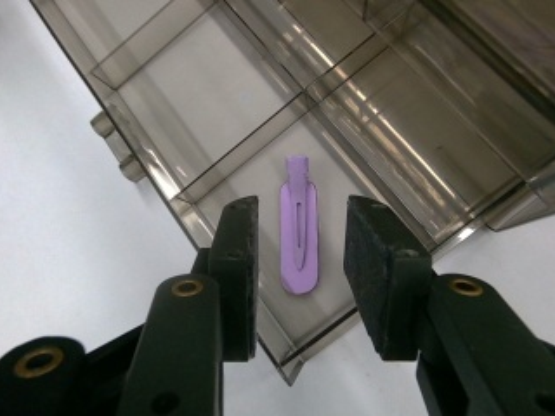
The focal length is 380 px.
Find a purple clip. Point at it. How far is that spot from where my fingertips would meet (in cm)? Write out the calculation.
Where the fingertips would meet: at (303, 229), depth ~ 11.2 cm
Purple clip: at (297, 195), depth ~ 14.9 cm
Forward = object depth - fingertip depth = 14.9 - 11.2 = 3.7 cm
Right of the fingertips ~ 0.1 cm
Down from the fingertips ~ -1.2 cm
Distance = sqrt(forward**2 + right**2 + down**2) = sqrt(3.7**2 + 0.1**2 + (-1.2)**2) = 3.9 cm
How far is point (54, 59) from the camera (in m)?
0.191
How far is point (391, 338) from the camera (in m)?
0.077
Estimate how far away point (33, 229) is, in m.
0.176
